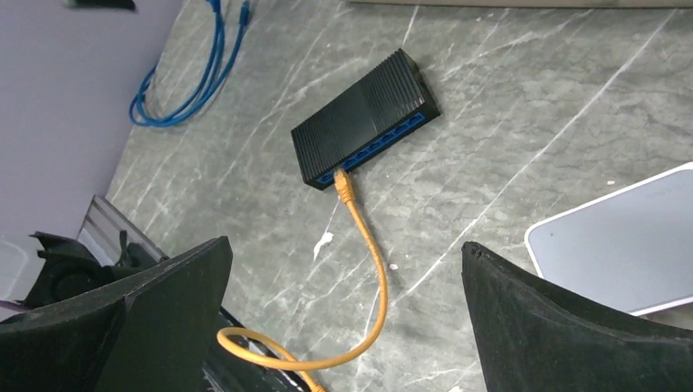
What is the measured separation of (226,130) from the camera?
1.742ft

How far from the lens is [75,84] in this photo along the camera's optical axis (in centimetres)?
65.3

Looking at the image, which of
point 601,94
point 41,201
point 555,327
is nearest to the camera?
point 555,327

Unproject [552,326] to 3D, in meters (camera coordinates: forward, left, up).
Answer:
(0.077, -0.041, -0.026)

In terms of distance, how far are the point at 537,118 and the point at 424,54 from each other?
0.415ft

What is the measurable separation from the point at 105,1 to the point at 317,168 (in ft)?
1.118

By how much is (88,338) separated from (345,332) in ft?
0.976

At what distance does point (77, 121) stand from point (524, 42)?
0.691m

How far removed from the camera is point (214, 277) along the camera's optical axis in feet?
0.439

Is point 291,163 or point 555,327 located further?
point 291,163

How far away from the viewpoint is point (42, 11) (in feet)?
1.964

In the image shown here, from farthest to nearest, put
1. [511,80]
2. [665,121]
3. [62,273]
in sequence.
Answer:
[62,273] → [511,80] → [665,121]

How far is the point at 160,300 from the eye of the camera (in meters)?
0.099

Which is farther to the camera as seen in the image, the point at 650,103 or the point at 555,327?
the point at 650,103

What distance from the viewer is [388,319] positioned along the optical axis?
32.9cm

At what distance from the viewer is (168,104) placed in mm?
645

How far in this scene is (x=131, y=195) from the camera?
0.650 meters

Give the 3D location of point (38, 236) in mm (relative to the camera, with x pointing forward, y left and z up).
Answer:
(443, 339, -45)

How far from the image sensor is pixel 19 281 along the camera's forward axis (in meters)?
0.401

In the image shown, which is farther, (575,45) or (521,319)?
(575,45)

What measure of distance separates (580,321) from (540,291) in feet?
0.064

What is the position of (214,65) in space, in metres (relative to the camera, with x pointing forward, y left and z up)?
(0.583, 0.192, 0.190)

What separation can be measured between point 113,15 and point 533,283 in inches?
30.57
